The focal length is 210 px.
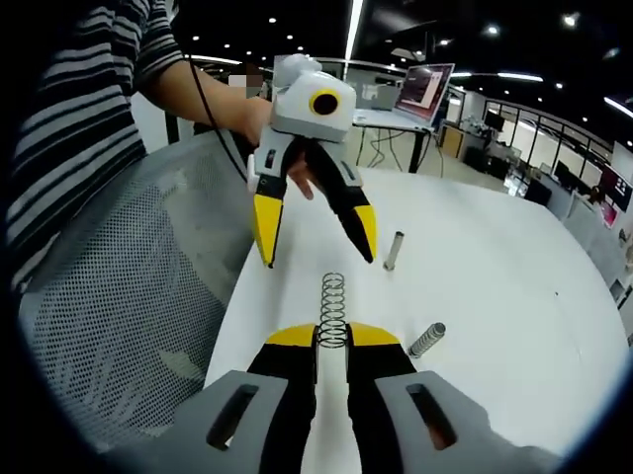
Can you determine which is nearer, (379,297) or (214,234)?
(379,297)

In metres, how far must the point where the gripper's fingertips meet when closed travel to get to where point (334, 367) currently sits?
0.077

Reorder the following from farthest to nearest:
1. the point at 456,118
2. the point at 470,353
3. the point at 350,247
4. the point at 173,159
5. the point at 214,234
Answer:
the point at 456,118 > the point at 350,247 > the point at 214,234 > the point at 173,159 > the point at 470,353

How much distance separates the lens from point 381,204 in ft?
1.386

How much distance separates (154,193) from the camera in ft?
0.617

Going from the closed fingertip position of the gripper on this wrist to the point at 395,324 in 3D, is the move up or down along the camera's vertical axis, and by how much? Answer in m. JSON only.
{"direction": "down", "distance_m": 0.039}

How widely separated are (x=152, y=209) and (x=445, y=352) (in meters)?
0.370

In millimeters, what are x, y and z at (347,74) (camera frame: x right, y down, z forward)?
(610, -4171, 4297)

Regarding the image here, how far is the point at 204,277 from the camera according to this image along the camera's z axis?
0.774ft

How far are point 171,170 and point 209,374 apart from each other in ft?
0.796

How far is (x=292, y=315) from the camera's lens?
0.699 ft

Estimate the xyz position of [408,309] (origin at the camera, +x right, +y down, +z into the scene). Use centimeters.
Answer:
(10.1, 9.0, 22.4)

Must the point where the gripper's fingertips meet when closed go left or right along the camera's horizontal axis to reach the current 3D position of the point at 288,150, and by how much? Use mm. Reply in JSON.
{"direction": "left", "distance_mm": 37}

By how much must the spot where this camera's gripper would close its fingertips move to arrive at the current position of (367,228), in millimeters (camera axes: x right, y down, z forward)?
(30, -66, 40)

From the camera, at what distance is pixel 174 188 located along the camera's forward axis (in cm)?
21.4

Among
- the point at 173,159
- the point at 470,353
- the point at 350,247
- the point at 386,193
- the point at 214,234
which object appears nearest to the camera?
the point at 470,353

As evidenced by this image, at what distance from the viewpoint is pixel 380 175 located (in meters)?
0.566

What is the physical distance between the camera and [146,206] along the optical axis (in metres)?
0.177

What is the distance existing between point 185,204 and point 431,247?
37.8 centimetres

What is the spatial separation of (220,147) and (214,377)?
1.022ft

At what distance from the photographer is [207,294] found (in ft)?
0.757

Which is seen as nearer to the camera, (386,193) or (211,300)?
(211,300)

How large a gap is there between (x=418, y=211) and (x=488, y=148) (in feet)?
16.333

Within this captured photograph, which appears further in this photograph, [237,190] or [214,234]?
[237,190]

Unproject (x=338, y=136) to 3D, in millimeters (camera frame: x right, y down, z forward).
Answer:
(14, -97, 193)

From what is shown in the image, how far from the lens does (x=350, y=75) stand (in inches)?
169.12

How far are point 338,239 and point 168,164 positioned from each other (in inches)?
10.63
